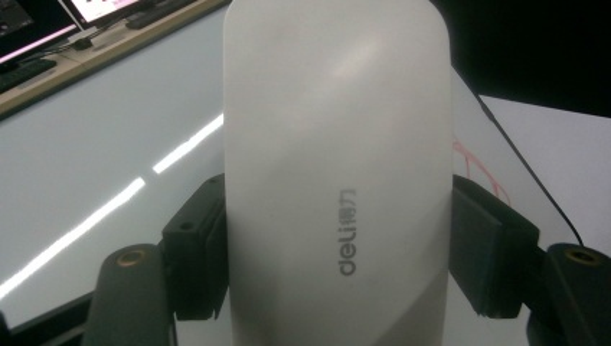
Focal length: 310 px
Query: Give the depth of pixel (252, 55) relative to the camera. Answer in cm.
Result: 8.1
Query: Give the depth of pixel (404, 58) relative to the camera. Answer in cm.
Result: 8.2
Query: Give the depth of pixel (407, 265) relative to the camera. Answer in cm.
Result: 8.4
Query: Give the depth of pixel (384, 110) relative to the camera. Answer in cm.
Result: 8.1
